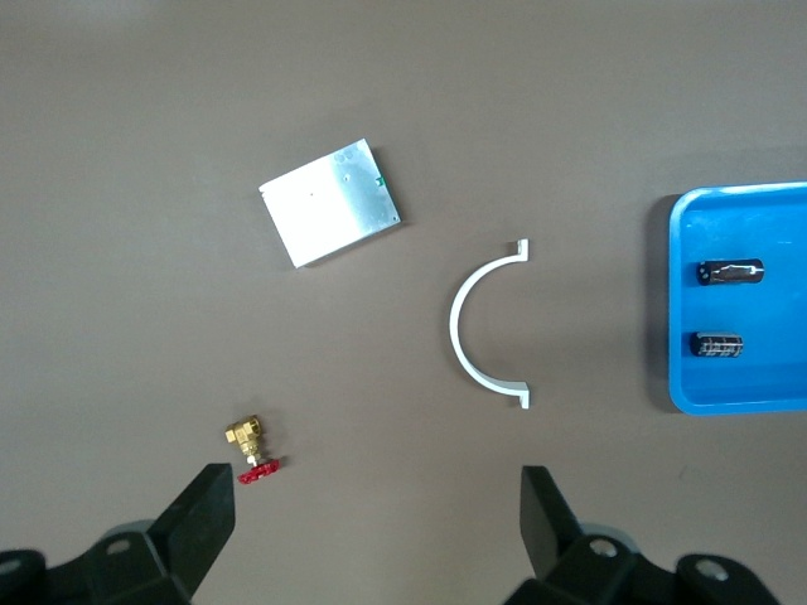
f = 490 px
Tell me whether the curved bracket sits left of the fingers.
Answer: No
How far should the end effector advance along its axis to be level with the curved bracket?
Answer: 41.1 centimeters
